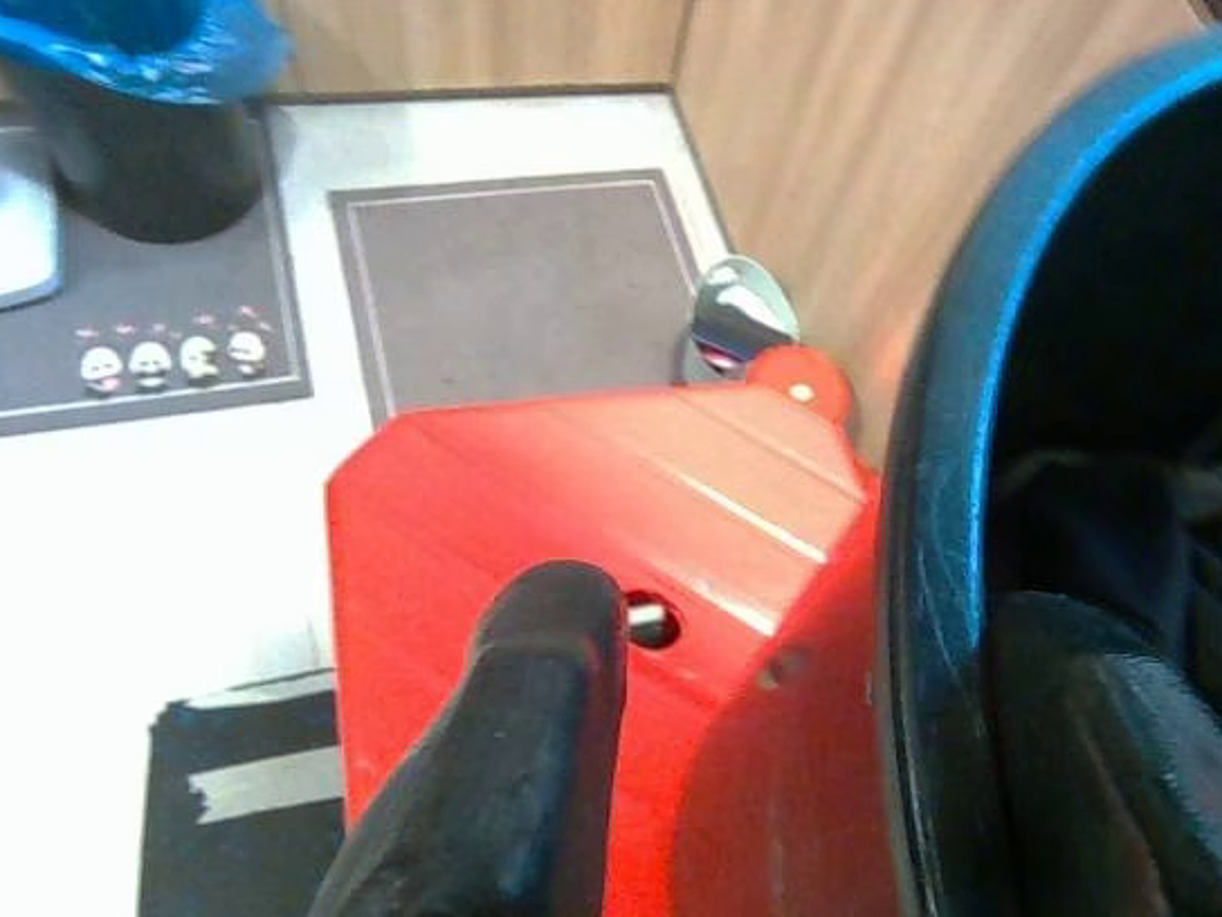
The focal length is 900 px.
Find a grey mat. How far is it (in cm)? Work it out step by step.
Location: (520, 286)
Endpoints: (352, 308), (692, 260)
Apparent span = sqrt((692 - 352)**2 + (308 - 260)**2) = 343 px
Physical span ~ 41.7 cm
Distance = focal length * physical span / apparent span = 900 * 41.7 / 343 = 109.4 cm
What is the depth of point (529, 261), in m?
1.11
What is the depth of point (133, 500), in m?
0.90
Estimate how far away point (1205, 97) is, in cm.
15.2
